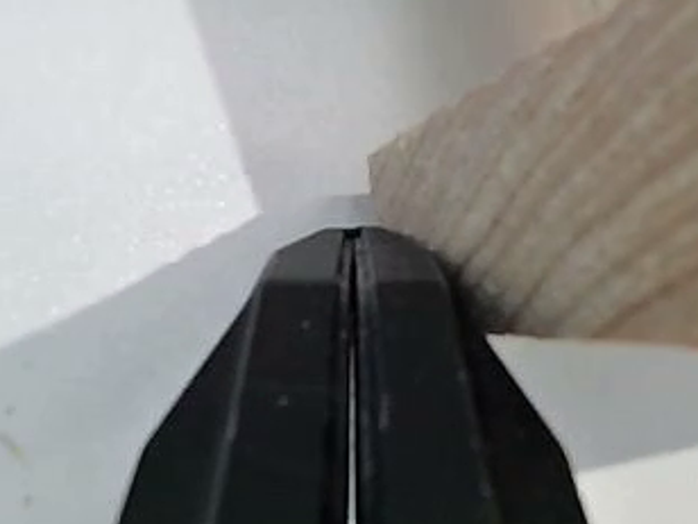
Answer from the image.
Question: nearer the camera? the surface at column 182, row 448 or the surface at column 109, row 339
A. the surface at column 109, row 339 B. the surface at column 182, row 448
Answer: B

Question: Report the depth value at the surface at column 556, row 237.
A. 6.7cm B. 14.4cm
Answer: A

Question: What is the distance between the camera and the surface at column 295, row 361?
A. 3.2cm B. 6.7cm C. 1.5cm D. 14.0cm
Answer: B

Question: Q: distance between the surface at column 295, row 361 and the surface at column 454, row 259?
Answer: 2.6cm

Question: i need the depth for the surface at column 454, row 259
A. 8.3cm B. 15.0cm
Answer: A

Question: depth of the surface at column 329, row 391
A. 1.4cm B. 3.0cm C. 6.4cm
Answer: C

